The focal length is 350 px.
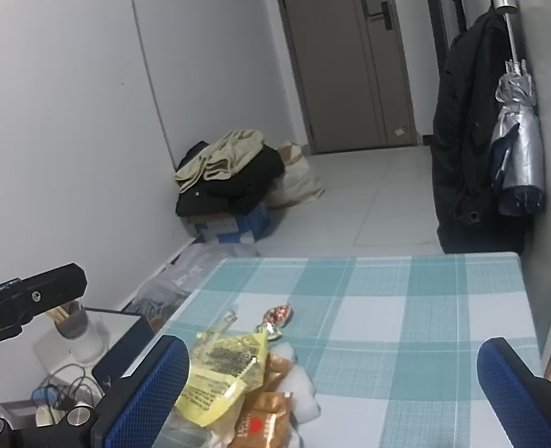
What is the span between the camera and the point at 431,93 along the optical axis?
217.0 centimetres

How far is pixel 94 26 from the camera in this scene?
1.073 m

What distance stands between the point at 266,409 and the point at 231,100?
1.897 m

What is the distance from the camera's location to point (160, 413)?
0.085 meters

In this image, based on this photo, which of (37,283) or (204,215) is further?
(204,215)

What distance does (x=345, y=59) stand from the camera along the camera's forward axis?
2.324m

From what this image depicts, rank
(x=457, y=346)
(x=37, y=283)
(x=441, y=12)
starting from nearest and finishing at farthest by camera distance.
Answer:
(x=37, y=283) < (x=457, y=346) < (x=441, y=12)

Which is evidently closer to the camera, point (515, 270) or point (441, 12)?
point (515, 270)

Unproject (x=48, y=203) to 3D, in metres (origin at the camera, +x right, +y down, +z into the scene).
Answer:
(-0.751, -0.074, 0.985)

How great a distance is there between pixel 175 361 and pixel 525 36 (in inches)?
22.35

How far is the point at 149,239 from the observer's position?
1376 mm

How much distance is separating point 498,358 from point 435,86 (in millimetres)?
2494

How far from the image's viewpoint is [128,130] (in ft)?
4.211

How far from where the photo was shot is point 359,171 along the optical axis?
210.5cm

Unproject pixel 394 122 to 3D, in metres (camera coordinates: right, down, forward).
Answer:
(0.845, -0.746, 2.396)

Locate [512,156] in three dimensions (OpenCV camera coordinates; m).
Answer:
(0.309, -0.094, 0.384)

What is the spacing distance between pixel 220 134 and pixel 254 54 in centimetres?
72.5

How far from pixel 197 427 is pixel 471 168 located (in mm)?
504

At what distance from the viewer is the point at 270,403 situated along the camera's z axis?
0.259 meters

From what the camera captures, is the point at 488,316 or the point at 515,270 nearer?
the point at 488,316

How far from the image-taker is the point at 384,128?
96.32 inches

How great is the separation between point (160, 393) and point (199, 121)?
5.677ft

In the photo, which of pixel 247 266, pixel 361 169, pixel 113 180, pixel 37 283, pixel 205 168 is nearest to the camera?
pixel 37 283
